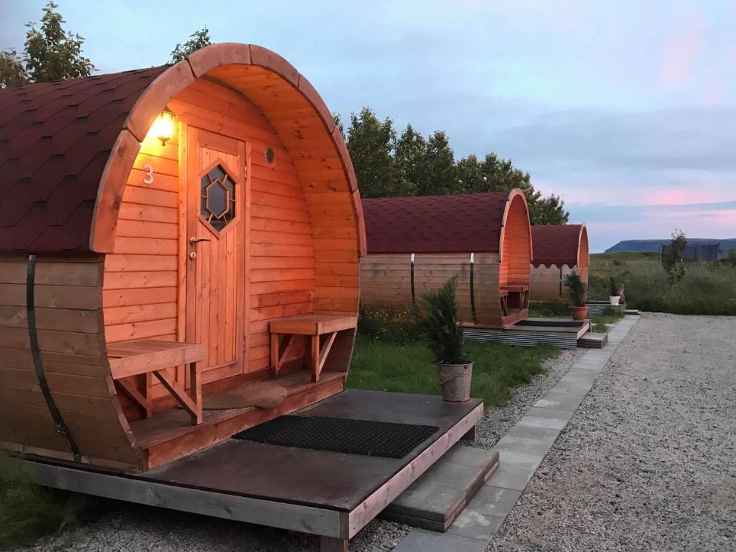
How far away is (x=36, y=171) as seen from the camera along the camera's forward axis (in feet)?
13.1

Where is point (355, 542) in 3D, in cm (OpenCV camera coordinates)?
(-8, 169, 396)

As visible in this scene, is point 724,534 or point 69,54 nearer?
point 724,534

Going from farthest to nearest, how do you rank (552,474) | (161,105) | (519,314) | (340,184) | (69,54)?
(519,314) > (69,54) > (340,184) > (552,474) > (161,105)

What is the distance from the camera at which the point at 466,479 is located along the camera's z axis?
15.8ft

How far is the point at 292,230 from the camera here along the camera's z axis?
21.9ft

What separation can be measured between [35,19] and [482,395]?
382 inches

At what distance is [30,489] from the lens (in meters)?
3.92

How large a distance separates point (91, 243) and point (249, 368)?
284 cm

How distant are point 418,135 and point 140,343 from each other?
1092 inches

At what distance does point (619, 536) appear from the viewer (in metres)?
4.14

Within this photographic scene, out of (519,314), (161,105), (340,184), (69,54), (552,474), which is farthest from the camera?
(519,314)

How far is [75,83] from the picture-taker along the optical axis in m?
4.76

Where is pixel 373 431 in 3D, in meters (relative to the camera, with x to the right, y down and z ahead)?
(0.05, 1.28, 5.13)

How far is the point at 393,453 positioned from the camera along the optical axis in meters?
4.46

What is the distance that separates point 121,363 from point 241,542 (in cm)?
134

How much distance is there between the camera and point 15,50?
10807 millimetres

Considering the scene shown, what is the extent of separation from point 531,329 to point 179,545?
34.2 feet

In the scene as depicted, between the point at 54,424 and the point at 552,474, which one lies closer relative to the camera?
the point at 54,424

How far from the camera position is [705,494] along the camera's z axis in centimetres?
492

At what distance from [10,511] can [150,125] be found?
8.03ft

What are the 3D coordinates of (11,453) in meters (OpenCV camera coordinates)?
(-2.35, 1.17, 4.14)

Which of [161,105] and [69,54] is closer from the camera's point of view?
[161,105]
